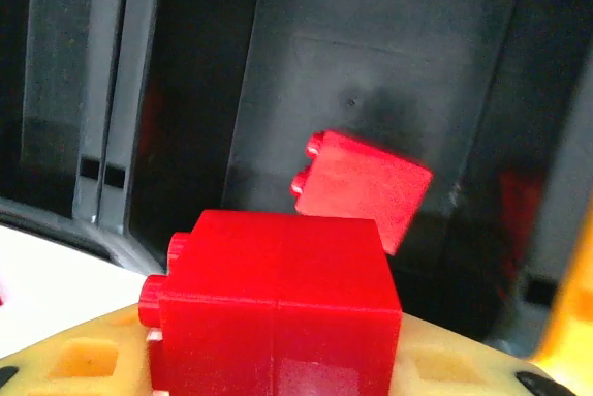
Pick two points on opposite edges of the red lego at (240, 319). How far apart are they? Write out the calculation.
True span ≈ 4.1 cm
Edge pixels: (141, 319), (400, 319)
Span in pixels = 400 − 141 = 259 px
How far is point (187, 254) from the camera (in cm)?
6.8
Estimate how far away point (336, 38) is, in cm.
16.8
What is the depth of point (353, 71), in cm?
16.7
